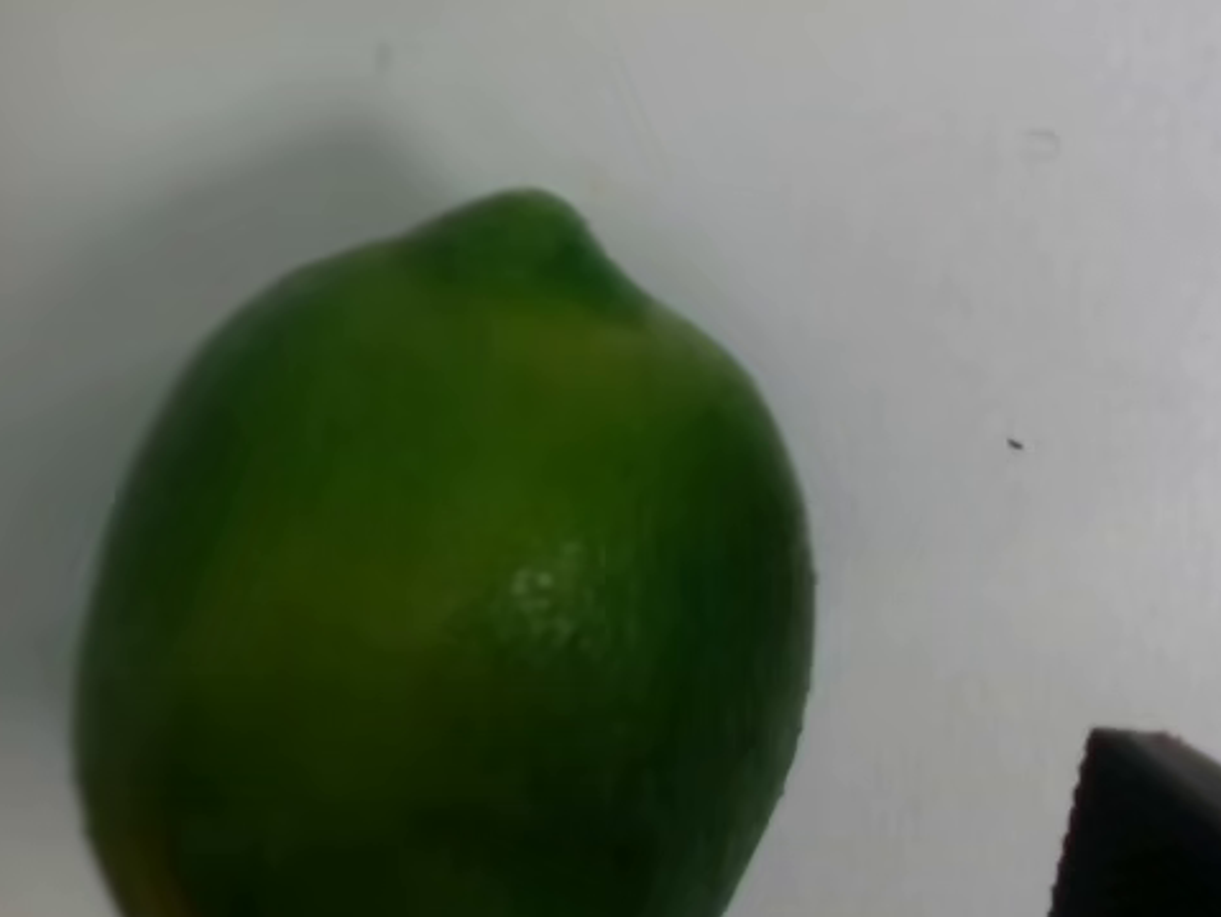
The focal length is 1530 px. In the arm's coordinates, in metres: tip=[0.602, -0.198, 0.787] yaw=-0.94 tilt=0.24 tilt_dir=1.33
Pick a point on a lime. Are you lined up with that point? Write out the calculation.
Lime: pixel (450, 644)
Going straight down, the gripper lands at: (495, 866)
Offset right in the image ≈ -0.003 m
Offset up in the image ≈ 0.017 m
Image right, in the arm's axes = (cos(yaw), sin(yaw)) = (cos(-0.94), sin(-0.94)) = (0.590, -0.808)
Image up, in the arm's axes = (-sin(yaw), cos(yaw)) = (0.808, 0.590)
Move = offset right * image right + offset up * image up = -0.003 * (0.590, -0.808) + 0.017 * (0.808, 0.590) = (0.012, 0.012) m
New position = tip + move = (0.602, -0.198) + (0.012, 0.012) = (0.614, -0.186) m
Length of the move = sqrt(0.012^2 + 0.012^2) = 0.017 m
Lined up (within 0.02 m)? 0.017 < 0.02, so yes
